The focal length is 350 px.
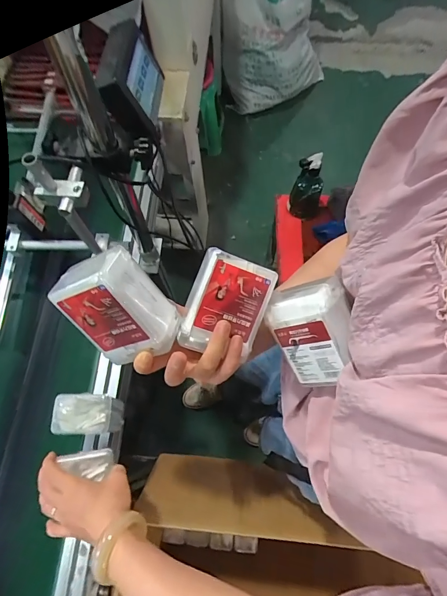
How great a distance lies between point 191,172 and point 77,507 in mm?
876

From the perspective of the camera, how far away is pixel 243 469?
0.728 metres

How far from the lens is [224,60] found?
67.75 inches

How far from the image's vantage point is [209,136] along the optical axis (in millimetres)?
1489

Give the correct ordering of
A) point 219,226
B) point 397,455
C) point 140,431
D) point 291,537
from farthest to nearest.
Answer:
point 219,226 > point 140,431 > point 291,537 > point 397,455

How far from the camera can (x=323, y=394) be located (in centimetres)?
39.0

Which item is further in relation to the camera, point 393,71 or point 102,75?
point 393,71

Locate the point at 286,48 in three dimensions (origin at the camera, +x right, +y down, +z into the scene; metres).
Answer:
(0.229, -0.904, 1.258)

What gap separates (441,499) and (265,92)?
1.602 meters

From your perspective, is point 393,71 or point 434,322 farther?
point 393,71

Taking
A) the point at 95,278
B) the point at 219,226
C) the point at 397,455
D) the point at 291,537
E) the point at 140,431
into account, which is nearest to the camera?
the point at 397,455

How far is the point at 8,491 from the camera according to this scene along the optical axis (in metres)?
0.622

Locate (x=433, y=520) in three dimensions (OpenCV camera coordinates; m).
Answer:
(0.118, 0.125, 0.195)

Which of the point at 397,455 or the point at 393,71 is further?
the point at 393,71

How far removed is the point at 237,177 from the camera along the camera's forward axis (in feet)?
5.256

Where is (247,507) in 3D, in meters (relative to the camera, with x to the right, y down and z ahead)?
(0.043, 0.364, 0.605)

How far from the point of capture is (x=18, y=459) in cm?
64.5

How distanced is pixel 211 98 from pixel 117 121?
3.714ft

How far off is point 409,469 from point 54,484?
0.410 meters

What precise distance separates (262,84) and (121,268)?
1.440 m

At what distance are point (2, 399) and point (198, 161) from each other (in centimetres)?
77.9

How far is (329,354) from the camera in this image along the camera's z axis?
1.138 feet

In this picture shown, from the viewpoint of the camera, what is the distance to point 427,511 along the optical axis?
20.0cm
